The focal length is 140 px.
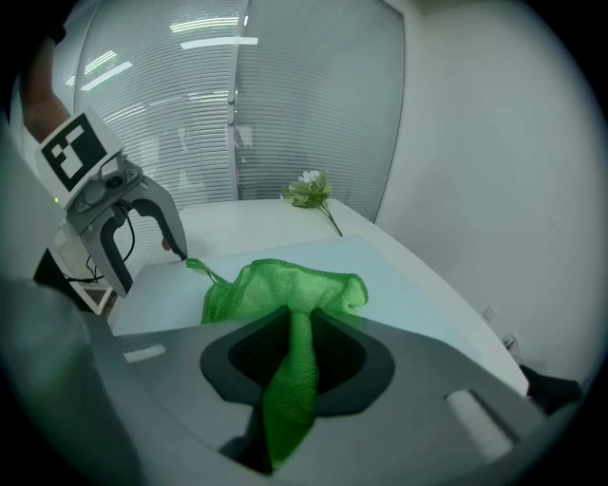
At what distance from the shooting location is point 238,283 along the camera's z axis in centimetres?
13.0

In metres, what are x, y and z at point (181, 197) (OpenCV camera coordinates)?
(-0.654, -0.228, 0.620)

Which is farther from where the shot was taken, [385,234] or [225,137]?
[225,137]

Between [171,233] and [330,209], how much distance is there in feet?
1.463

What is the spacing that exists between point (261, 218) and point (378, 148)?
0.948 m

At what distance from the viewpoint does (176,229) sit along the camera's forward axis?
0.447 feet

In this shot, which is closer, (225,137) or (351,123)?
(225,137)

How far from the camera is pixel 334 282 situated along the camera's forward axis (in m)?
0.115

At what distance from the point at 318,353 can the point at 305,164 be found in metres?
0.832

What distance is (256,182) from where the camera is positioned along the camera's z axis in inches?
28.45

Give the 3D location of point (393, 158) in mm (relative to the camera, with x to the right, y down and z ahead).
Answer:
(678, -617, 882)

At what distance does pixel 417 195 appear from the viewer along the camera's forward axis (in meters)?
0.829

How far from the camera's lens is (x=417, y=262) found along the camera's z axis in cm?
27.4

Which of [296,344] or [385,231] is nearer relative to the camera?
[296,344]

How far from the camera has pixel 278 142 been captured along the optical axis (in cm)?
64.5

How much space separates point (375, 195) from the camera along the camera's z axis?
1.017m

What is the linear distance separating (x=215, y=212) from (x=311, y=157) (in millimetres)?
596
